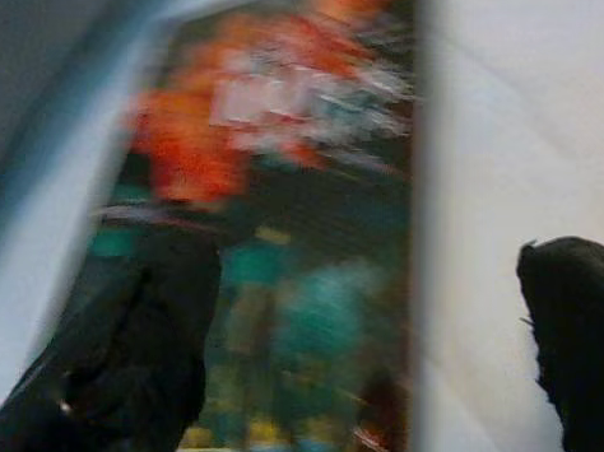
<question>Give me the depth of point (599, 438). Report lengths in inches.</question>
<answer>2.9 inches.</answer>
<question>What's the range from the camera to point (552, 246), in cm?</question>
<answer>9.4 centimetres.</answer>
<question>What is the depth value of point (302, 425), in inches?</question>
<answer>6.2 inches.</answer>
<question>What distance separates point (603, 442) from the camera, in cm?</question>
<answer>7.3 centimetres.</answer>
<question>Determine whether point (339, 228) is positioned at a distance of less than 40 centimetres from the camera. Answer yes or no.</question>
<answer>Yes.</answer>
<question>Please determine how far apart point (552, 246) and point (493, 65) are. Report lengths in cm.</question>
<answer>13.8 centimetres.</answer>
